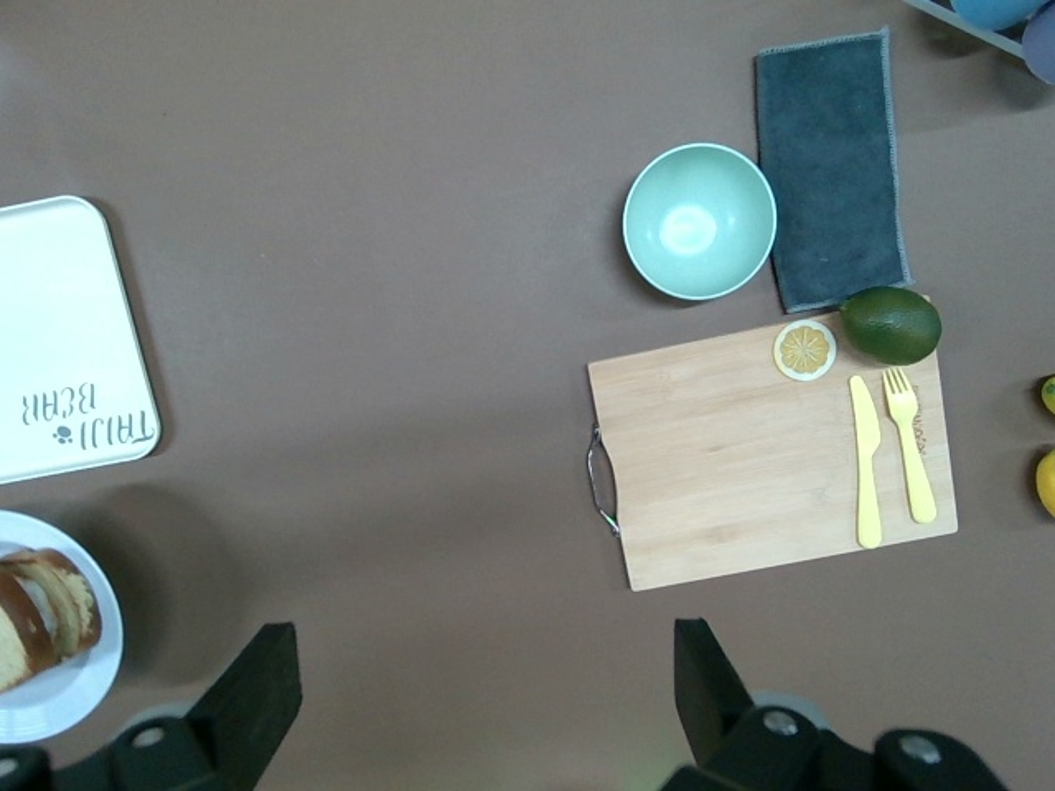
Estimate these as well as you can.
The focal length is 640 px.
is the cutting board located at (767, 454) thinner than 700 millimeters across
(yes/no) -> yes
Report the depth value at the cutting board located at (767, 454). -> The depth is 620 millimeters.
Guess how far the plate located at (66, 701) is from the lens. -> 594 millimeters.
